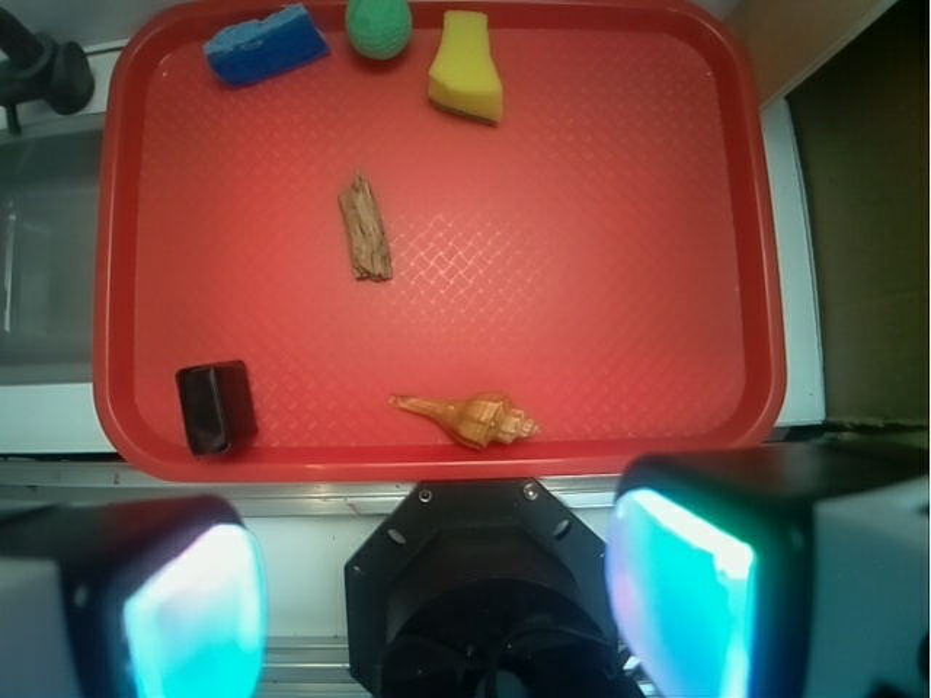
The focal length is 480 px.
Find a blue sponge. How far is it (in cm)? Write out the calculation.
Location: (265, 44)
Edges: (210, 65), (317, 29)
Apparent size = √((317 - 210)² + (65 - 29)²) = 113 px
Real size ≈ 6.9 cm
Distance = focal length · real size / apparent size = 480 · 6.9 / 113 = 29.3 cm
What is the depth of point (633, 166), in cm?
29.5
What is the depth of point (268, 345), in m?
0.28
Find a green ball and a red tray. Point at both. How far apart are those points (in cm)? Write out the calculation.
Green ball: pixel (378, 26), depth ≈ 26.8 cm
Red tray: pixel (611, 291), depth ≈ 28.9 cm
Offset in the image plane ≈ 20.6 cm
Depth offset = 28.9 - 26.8 = 2.1 cm
Straight-line distance = √(offset in the image plane² + depth offset²) = √(20.6² + 2.1²) = 20.7 cm
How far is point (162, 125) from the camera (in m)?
0.29
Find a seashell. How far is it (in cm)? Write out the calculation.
Location: (469, 419)
Edges: (463, 400), (464, 446)
Apparent size = √((464 - 463)² + (446 - 400)²) = 46 px
Real size ≈ 2.5 cm
Distance = focal length · real size / apparent size = 480 · 2.5 / 46 = 26.1 cm
